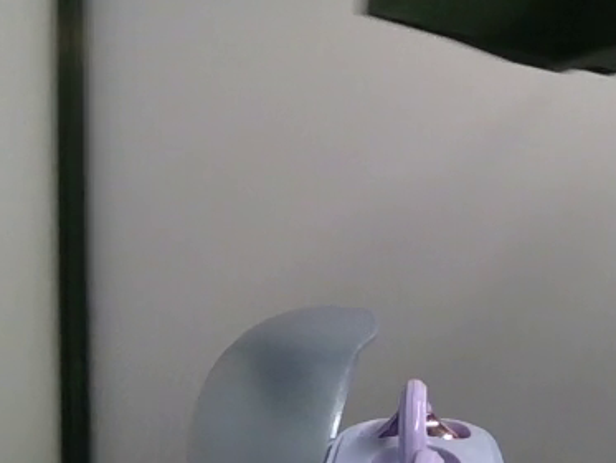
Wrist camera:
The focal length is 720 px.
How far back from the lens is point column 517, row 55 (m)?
0.234

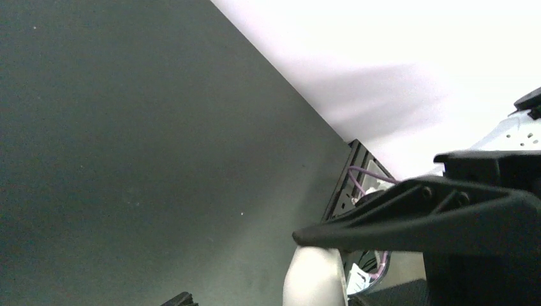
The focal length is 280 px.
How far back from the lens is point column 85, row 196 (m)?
0.294

